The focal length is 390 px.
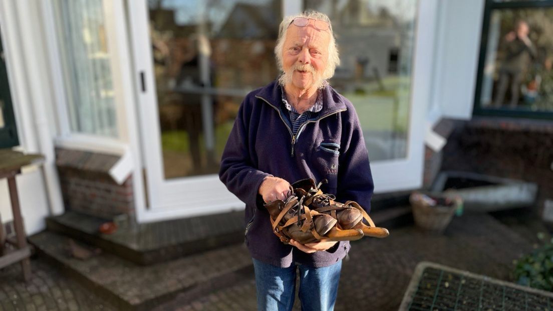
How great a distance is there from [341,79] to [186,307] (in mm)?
2843

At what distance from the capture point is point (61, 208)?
3.67 metres

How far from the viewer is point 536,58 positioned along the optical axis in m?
4.81

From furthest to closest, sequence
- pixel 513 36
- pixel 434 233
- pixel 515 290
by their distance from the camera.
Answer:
pixel 513 36 → pixel 434 233 → pixel 515 290

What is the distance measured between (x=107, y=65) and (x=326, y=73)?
2.39m

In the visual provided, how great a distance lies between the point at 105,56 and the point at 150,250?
1.66m

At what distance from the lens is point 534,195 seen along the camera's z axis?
4785mm

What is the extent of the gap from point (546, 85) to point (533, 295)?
3297 mm

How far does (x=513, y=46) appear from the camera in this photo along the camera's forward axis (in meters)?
4.82

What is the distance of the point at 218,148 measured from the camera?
19.6 feet

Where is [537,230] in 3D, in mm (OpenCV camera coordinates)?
(2886, 834, 4316)

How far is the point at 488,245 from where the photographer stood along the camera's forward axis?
3.68 metres

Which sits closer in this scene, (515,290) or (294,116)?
(294,116)

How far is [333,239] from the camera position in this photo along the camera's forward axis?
1.40m

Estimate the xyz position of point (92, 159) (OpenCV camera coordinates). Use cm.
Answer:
(-160, 3, 341)

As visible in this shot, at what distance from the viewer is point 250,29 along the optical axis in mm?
6691

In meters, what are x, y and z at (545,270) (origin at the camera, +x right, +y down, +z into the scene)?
(1.92, 0.82, 2.78)

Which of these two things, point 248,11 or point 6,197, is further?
point 248,11

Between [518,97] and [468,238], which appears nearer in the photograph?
[468,238]

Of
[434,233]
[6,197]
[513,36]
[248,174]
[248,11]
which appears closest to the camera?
[248,174]

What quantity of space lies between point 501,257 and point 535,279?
717 millimetres

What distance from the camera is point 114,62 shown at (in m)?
3.13

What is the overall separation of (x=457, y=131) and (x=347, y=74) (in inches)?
66.9
